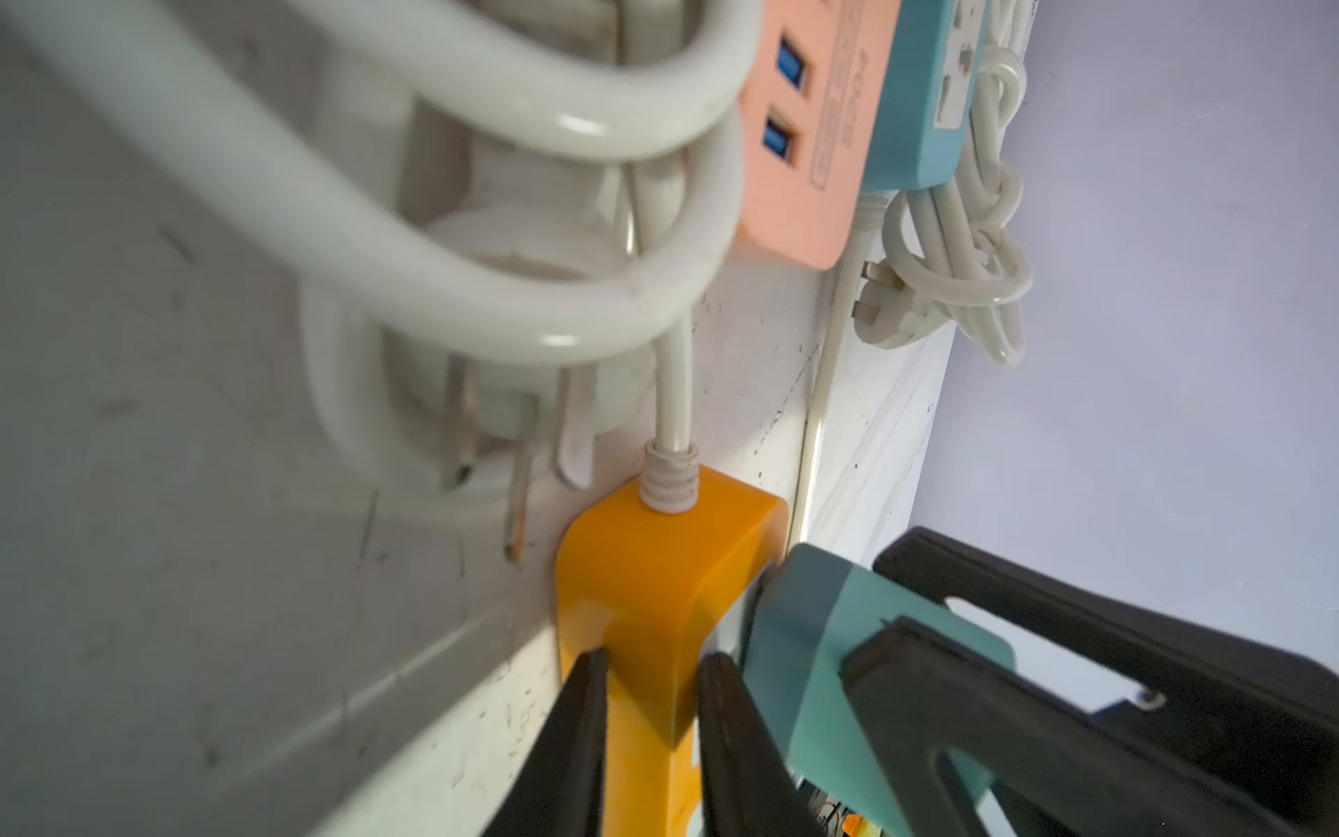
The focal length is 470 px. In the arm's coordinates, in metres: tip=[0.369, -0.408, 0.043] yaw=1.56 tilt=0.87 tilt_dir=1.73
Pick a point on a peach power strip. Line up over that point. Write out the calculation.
Peach power strip: at (816, 79)
Spot straight below the gripper: (660, 677)
Gap right in the picture ≈ 0.024 m
Gap up in the picture ≈ 0.101 m
Picture right, in the arm's axes = (cos(yaw), sin(yaw)) = (cos(1.56), sin(1.56)) = (0.011, 1.000)
Picture up, in the arm's axes = (-sin(yaw), cos(yaw)) = (-1.000, 0.011)
Move = gap right × picture right + gap up × picture up = 0.024 × (0.011, 1.000) + 0.101 × (-1.000, 0.011) = (-0.101, 0.025) m
New position = tip + move = (0.369, -0.408) + (-0.101, 0.025) = (0.268, -0.383) m
Distance to move = √((-0.101)² + 0.025²) = 0.104 m
Already lined up (within 0.02 m)? 0.104 ≥ 0.02, so no
